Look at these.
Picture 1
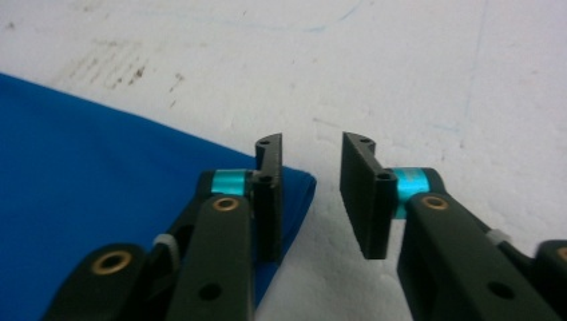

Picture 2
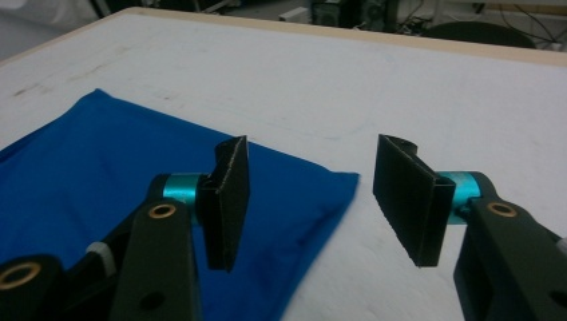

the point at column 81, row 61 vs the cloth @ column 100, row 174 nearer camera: the cloth @ column 100, row 174
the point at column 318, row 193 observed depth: 21.2 cm
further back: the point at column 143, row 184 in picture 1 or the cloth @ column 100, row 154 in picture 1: the cloth @ column 100, row 154 in picture 1
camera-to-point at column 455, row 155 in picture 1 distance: 12.2 cm
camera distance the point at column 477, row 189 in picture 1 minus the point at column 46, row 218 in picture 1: -2.6 cm
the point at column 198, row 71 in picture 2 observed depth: 39.0 cm
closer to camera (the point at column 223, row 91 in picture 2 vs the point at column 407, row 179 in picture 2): the point at column 407, row 179 in picture 2
